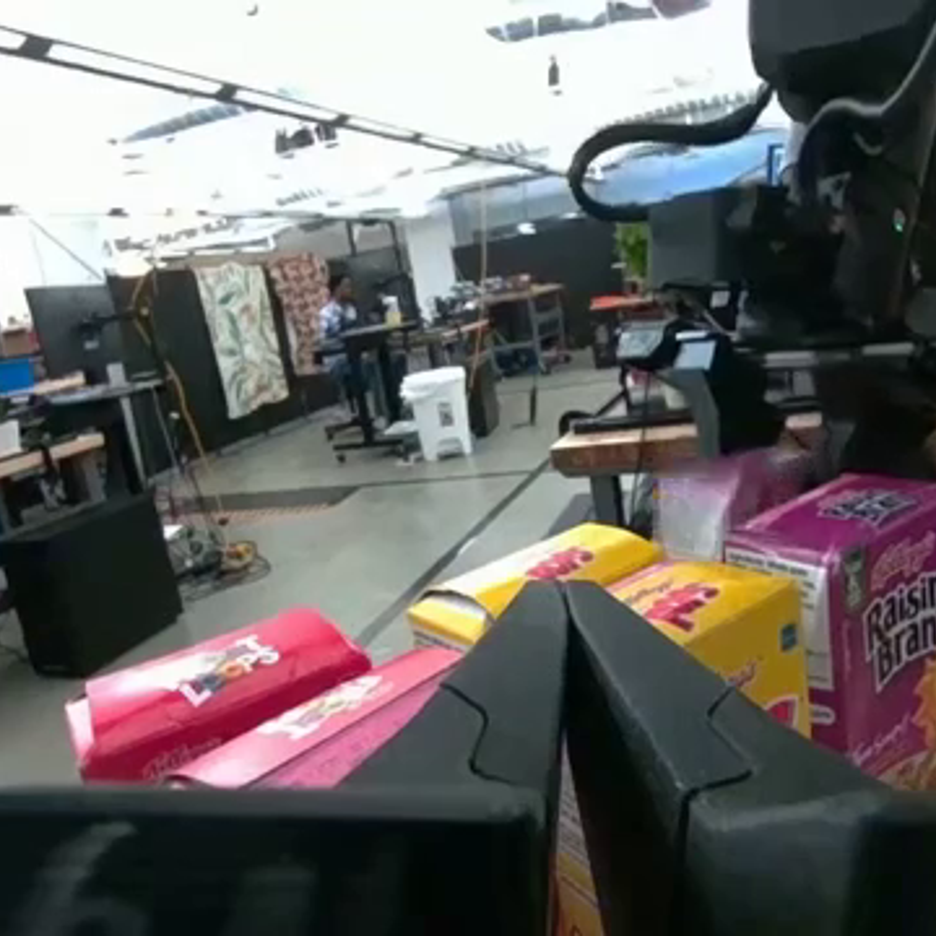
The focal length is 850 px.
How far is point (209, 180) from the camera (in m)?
5.551
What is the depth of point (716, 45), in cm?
520.7
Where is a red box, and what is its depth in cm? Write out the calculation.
Location: (165, 711)
Endpoints: (77, 745), (357, 648)
Apparent span = sqrt((357 - 77)^2 + (745 - 648)^2) = 296 px
Physical span: about 7.0 cm
Depth = focal length * physical span / apparent span = 850 * 7.0 / 296 = 20.1 cm
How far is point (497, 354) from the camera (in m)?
6.130
